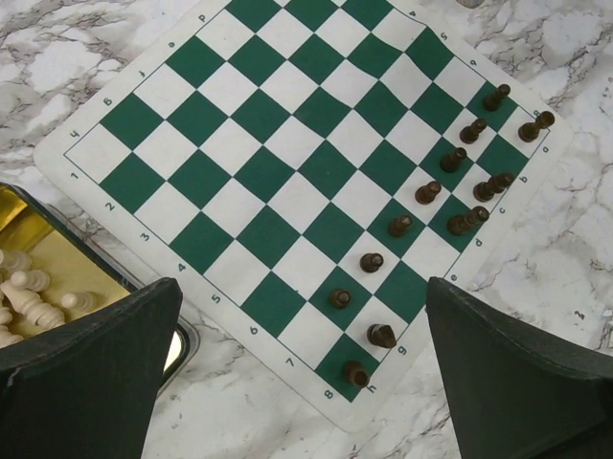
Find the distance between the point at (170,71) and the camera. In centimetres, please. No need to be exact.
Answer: Approximately 35 centimetres
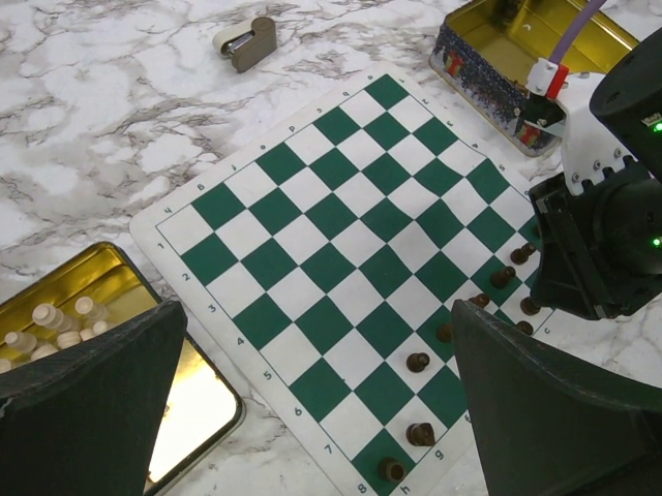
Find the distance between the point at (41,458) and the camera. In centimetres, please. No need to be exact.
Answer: Approximately 8 centimetres
